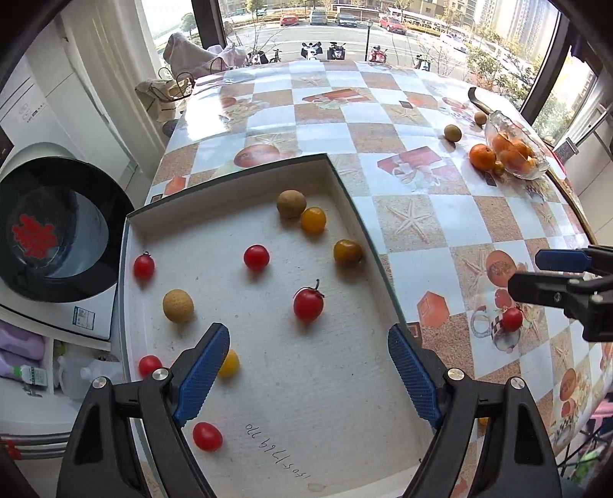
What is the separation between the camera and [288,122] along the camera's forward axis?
27.4 cm

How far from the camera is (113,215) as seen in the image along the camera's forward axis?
1.276 ft

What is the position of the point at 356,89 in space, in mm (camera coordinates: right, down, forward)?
(80, -289, 314)

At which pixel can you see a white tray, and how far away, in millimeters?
(330,383), 155 millimeters

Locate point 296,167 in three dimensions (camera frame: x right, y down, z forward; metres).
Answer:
(-0.012, -0.088, 0.208)

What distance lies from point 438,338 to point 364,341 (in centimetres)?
6.5

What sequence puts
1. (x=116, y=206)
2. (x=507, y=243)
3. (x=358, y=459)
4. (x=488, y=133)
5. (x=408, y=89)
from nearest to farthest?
1. (x=358, y=459)
2. (x=507, y=243)
3. (x=488, y=133)
4. (x=408, y=89)
5. (x=116, y=206)

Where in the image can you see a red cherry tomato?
(512, 319)

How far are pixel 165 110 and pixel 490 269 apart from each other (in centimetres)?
107.5

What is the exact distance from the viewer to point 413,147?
0.832 feet

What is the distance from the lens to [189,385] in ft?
0.219

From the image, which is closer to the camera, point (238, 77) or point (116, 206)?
point (238, 77)

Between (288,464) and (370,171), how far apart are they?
11.19 inches

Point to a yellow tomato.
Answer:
(229, 363)

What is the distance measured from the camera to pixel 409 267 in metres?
0.193

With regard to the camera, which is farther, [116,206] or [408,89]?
[116,206]

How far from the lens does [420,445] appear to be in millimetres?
127

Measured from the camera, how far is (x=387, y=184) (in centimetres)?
22.9

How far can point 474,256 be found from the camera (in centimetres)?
19.5

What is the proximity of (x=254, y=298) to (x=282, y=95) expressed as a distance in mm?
320
